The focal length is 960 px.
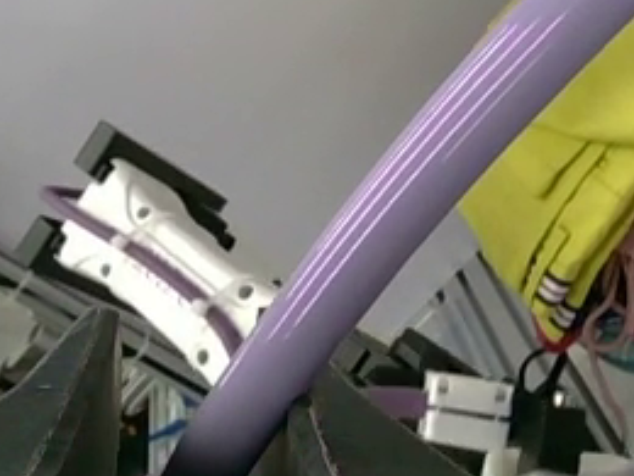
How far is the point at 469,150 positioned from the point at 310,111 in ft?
2.607

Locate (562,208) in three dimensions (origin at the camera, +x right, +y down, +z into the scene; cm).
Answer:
(15.4, -1.9, 62.6)

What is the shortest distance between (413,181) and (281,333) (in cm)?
2.3

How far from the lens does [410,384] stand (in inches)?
14.11

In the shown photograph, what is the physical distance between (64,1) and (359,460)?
775mm

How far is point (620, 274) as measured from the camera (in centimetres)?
63.3

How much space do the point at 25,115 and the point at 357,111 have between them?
0.304 metres

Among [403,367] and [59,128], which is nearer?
[403,367]

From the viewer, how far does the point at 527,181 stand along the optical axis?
0.660 m

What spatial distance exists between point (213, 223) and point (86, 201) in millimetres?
98

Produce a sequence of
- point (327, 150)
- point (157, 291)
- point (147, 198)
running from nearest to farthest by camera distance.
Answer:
point (157, 291) → point (147, 198) → point (327, 150)

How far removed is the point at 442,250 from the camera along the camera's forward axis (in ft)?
3.218

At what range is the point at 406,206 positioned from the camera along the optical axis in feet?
0.314

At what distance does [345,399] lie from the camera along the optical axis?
0.343ft

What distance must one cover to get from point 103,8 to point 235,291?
450 mm

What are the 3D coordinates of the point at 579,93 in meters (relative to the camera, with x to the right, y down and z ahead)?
(0.166, -0.093, 0.629)

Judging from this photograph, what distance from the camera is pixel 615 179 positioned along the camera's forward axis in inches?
23.29

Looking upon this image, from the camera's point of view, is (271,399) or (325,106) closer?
(271,399)

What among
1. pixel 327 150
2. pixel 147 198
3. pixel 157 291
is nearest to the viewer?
pixel 157 291

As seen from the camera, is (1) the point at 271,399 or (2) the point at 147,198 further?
(2) the point at 147,198

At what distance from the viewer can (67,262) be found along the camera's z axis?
0.509m

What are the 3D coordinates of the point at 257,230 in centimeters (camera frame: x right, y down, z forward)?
(-6.0, -0.8, 93.5)

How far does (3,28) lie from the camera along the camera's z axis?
0.802 metres
